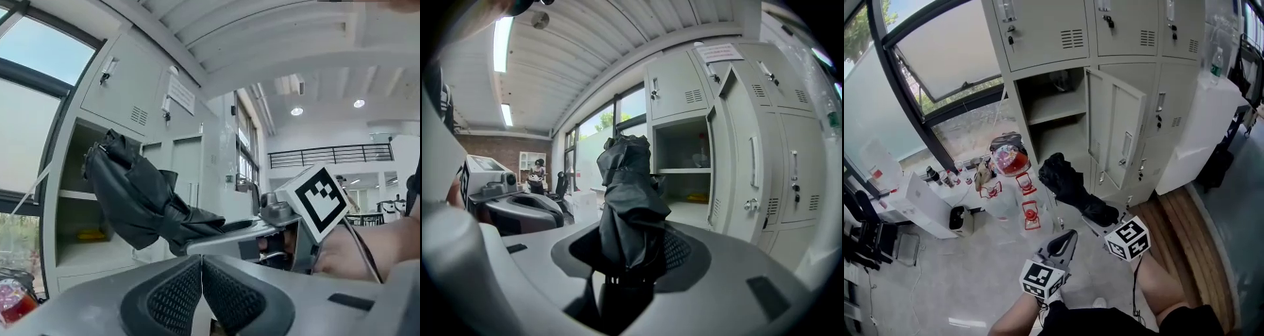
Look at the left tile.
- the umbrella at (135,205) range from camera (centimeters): 13.6
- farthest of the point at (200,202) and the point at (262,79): point at (262,79)
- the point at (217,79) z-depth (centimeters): 177.8
